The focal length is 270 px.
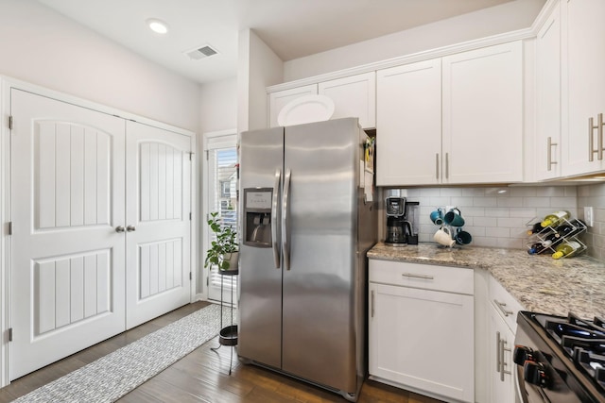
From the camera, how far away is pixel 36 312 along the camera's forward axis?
6.57ft

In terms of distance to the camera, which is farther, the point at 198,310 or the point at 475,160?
the point at 198,310

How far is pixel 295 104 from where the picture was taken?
229 cm

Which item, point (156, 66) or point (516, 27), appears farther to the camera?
point (156, 66)

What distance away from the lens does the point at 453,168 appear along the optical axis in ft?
6.25

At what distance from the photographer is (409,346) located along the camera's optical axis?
1.71 meters

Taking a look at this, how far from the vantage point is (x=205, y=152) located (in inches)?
134

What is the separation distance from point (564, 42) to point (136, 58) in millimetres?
3426

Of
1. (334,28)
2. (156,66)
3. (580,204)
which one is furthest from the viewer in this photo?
(156,66)

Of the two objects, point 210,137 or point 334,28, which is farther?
point 210,137

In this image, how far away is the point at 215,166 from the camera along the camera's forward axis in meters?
3.38

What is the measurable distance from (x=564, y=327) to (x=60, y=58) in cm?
344

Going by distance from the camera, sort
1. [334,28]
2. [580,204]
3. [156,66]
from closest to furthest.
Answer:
1. [580,204]
2. [334,28]
3. [156,66]

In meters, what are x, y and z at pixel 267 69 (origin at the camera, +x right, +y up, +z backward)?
(-0.34, 1.28, -2.58)

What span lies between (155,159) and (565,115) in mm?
3330

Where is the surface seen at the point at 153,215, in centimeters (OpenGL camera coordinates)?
(-162, -15, -290)

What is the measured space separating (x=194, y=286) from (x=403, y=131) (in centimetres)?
301

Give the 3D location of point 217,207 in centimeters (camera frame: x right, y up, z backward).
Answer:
(-107, -7, -338)

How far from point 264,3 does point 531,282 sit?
8.06ft

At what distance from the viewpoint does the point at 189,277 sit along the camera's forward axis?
3340 millimetres

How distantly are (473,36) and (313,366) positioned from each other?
9.07 ft

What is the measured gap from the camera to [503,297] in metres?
1.29

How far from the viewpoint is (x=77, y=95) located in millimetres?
2287
